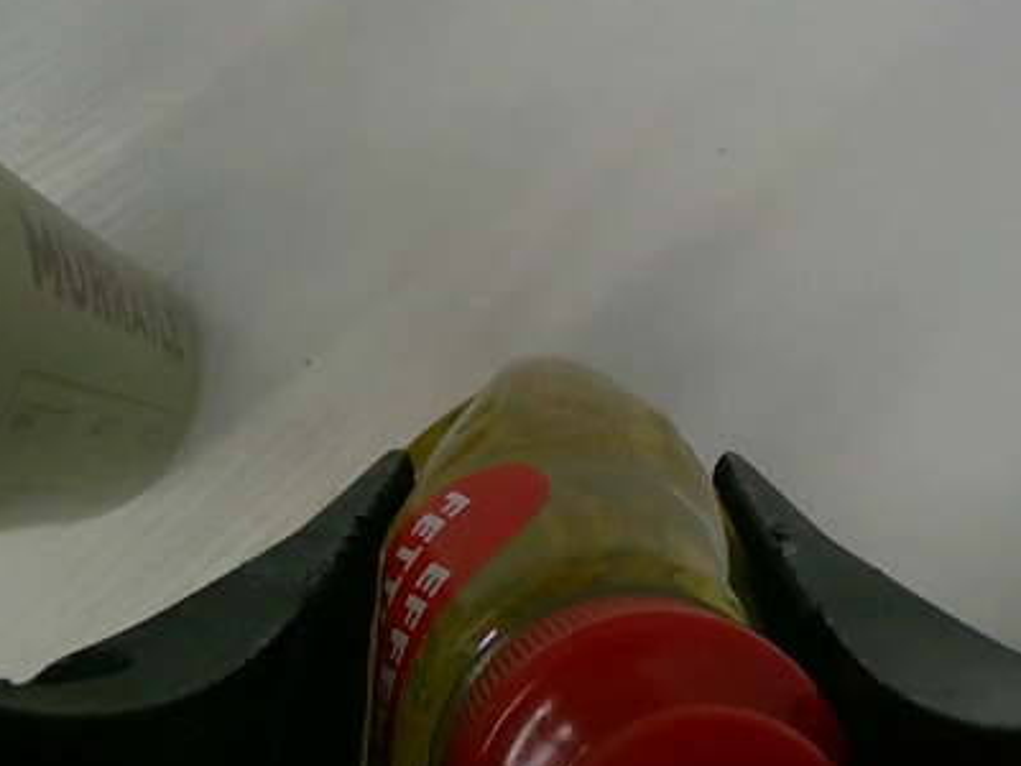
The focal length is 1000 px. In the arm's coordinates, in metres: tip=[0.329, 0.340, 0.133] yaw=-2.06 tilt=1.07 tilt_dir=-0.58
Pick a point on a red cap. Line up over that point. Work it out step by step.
Red cap: pixel (647, 764)
Going straight down, the gripper lands at: (567, 476)
Offset right in the picture ≈ -0.007 m, ignoring height (the point only appears right of the landing spot because of the viewpoint)
Offset up in the picture ≈ -0.024 m
Picture right, in the arm's axes = (cos(yaw), sin(yaw)) = (cos(-2.06), sin(-2.06)) = (-0.470, -0.883)
Picture up, in the arm's axes = (-sin(yaw), cos(yaw)) = (0.883, -0.470)
Move = offset right × picture right + offset up × picture up = -0.007 × (-0.470, -0.883) + (-0.024) × (0.883, -0.470) = (-0.018, 0.017) m
Goal = tip + move = (0.329, 0.340) + (-0.018, 0.017) = (0.311, 0.357) m
Length of the move = √((-0.018)² + 0.017²) = 0.025 m
Lined up before the move (within 0.02 m)? 0.025 ≥ 0.02, so no
